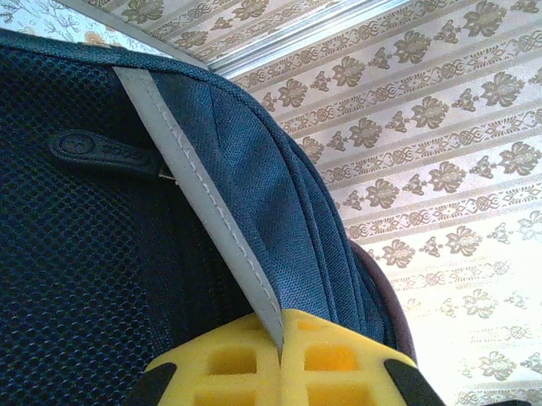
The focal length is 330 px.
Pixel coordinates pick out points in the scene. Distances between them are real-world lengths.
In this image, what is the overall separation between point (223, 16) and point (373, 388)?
68.9 cm

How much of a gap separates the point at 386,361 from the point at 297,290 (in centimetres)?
4.3

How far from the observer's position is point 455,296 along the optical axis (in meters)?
0.71

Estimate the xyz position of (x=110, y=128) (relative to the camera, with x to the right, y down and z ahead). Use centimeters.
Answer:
(-4.9, -2.3, 9.8)

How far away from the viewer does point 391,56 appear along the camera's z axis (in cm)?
69.5

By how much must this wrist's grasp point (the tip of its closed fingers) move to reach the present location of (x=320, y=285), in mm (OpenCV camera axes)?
(14, -6, 19)

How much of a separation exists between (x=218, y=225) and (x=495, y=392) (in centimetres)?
90.2

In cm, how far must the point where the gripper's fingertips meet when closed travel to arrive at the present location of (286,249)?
2.4

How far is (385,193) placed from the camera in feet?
2.41

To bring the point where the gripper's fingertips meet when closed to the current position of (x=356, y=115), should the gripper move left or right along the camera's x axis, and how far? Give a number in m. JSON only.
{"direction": "right", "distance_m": 0.182}

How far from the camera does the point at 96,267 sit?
0.09 metres

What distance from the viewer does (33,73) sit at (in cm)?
8.9

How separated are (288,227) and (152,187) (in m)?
0.05

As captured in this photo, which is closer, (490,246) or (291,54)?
(490,246)

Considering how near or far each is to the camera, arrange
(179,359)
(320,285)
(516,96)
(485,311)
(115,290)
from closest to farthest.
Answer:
1. (179,359)
2. (115,290)
3. (320,285)
4. (516,96)
5. (485,311)

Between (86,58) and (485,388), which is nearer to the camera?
(86,58)

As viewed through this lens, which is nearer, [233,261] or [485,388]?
[233,261]

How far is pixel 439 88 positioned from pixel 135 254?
2.422 feet

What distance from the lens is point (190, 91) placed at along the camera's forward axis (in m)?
0.10

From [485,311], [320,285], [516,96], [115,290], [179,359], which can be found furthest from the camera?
[485,311]

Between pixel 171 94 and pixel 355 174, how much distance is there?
691 mm

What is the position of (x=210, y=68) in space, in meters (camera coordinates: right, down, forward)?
(-0.155, -0.330, 0.804)

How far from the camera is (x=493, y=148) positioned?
65.7 cm

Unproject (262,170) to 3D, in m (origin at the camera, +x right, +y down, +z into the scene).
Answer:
(-0.004, -0.011, 0.113)

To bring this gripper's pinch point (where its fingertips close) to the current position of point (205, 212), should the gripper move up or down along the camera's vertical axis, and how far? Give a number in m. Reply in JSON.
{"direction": "up", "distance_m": 0.032}

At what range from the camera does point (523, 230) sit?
65.8cm

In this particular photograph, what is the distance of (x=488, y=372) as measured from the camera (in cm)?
71.3
